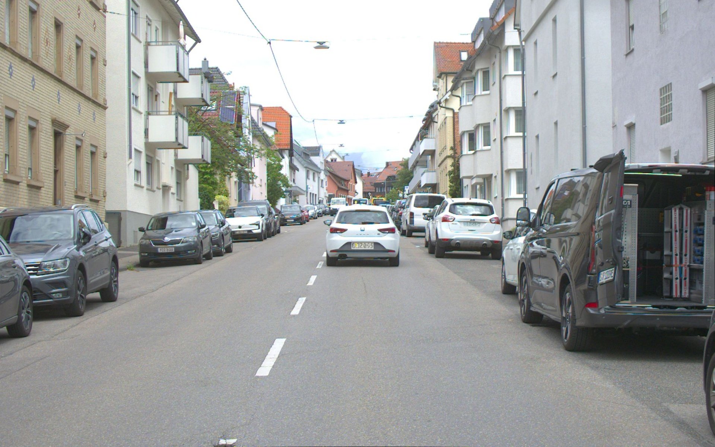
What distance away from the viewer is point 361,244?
2879cm

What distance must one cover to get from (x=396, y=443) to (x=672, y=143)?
19410mm

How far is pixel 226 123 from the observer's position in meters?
69.8

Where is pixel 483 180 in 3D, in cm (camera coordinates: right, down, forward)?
(754, -228, 7497)

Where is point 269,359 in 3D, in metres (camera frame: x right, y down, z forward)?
(-0.84, 1.38, 12.56)

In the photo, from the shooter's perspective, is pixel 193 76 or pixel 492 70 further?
pixel 492 70

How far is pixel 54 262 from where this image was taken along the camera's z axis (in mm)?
17953

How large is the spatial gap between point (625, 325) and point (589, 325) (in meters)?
0.50

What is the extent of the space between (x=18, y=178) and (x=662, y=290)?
19642mm

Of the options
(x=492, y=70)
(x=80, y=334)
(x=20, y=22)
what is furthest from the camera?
(x=492, y=70)

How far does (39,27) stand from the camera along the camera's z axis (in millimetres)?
32701

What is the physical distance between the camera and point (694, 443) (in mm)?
8660

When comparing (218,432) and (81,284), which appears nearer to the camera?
(218,432)

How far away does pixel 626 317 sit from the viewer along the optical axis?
1257cm

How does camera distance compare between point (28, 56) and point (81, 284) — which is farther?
point (28, 56)

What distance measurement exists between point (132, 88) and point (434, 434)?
40.1 meters

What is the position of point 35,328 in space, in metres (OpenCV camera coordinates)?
(-3.94, 1.34, 15.75)

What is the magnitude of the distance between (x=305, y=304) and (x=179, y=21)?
41.0 metres

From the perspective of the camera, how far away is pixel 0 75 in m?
29.5

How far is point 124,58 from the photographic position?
47.1 metres

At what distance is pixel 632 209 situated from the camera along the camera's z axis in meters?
12.9

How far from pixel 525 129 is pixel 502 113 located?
20.6 ft

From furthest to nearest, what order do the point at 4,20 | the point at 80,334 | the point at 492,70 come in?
1. the point at 492,70
2. the point at 4,20
3. the point at 80,334
